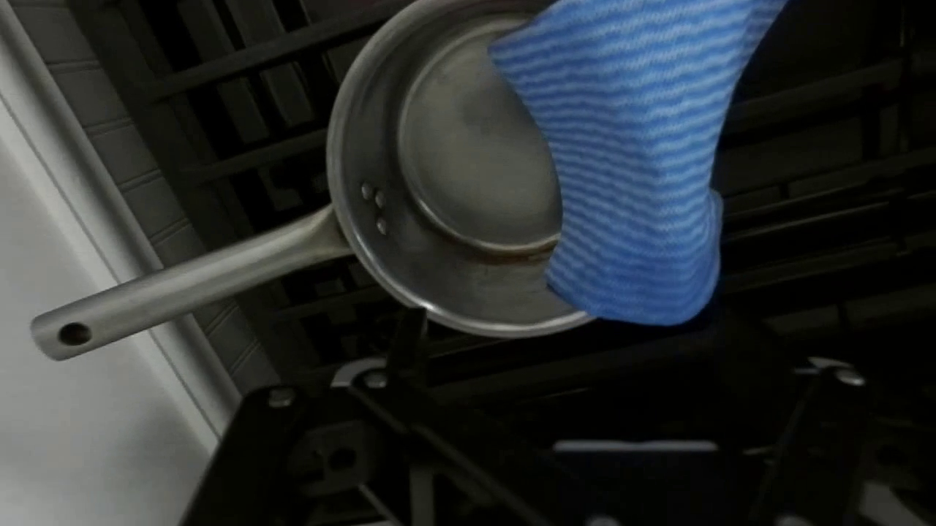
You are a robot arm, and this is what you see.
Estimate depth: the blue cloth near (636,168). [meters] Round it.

Maybe 0.20 m.

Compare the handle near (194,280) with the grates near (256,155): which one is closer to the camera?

The handle sits closer.

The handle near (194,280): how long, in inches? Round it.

I'd guess 6 in.

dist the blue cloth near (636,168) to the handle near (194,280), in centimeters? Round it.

About 20 cm apart.

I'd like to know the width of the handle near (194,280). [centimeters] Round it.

It measures about 2 cm.

